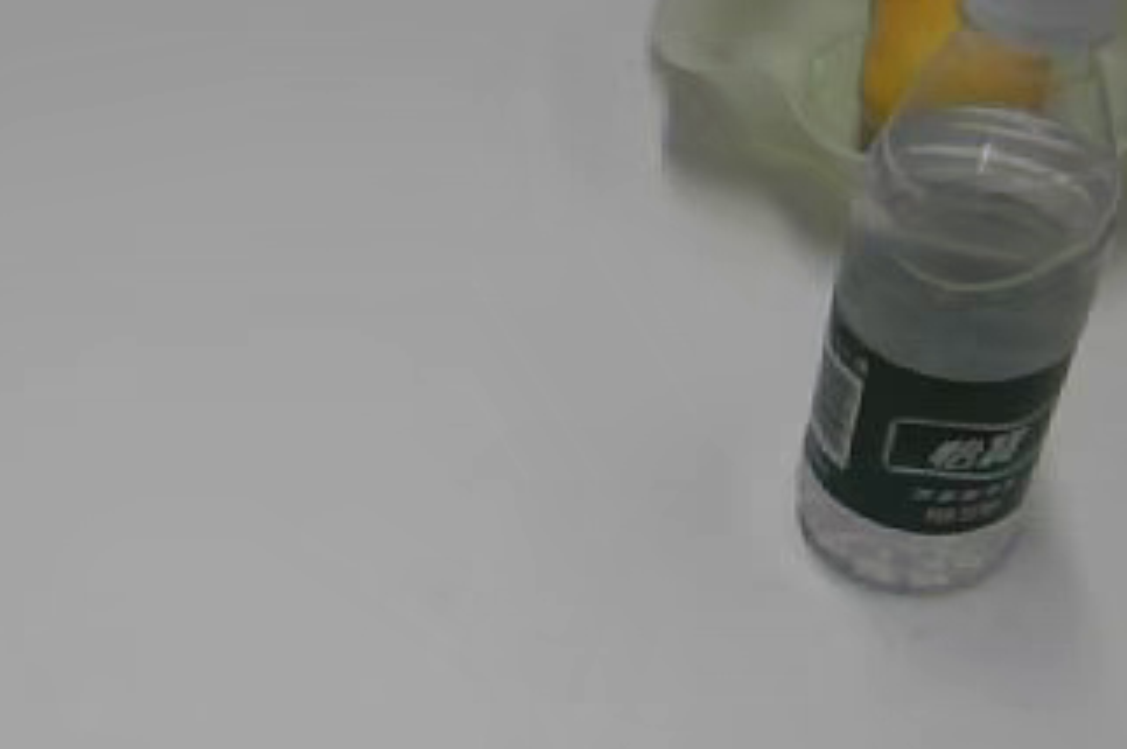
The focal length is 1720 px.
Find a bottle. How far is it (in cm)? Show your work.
Position in the image: (988, 190)
Opposite edges: (857, 207), (1096, 274)
Size in pixels = √((1096 - 857)² + (274 - 207)²) = 248 px
Physical size ≈ 5.3 cm
Depth = focal length · physical size / size in pixels = 1720 · 5.3 / 248 = 36.8 cm
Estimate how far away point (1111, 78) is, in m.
0.592
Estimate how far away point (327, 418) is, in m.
0.497
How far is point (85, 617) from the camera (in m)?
0.449
